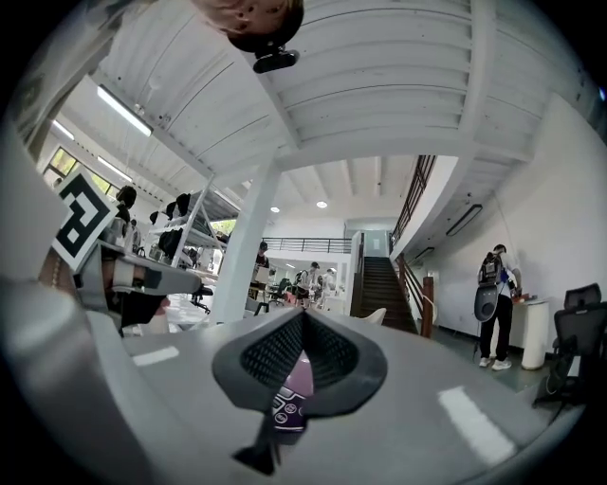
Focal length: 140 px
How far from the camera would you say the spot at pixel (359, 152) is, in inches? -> 55.8 in
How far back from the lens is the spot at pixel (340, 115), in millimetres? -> 1257 mm
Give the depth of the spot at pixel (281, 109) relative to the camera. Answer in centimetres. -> 120.3 cm
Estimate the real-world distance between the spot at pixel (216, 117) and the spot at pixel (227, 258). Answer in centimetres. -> 182.6 cm
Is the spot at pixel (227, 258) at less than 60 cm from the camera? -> no
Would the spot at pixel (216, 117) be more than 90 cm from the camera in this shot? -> yes
